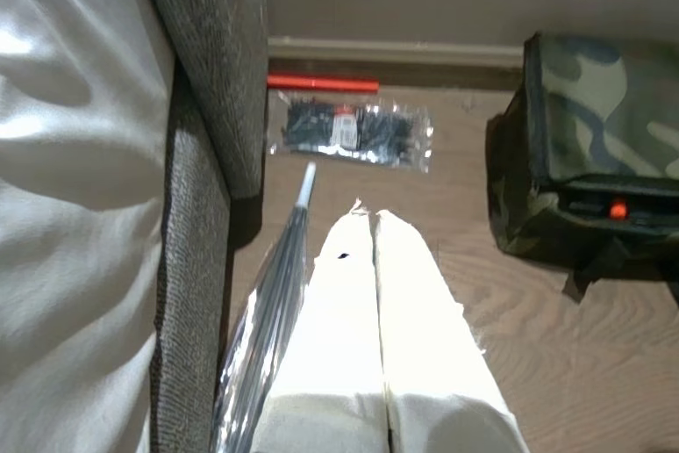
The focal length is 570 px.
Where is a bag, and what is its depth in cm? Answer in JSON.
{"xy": [661, 147], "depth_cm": 60.1}
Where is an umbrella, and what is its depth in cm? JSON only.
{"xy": [267, 319], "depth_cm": 69.6}
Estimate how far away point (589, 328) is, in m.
0.711
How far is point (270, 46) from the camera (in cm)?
77.5
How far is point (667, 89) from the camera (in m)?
0.614
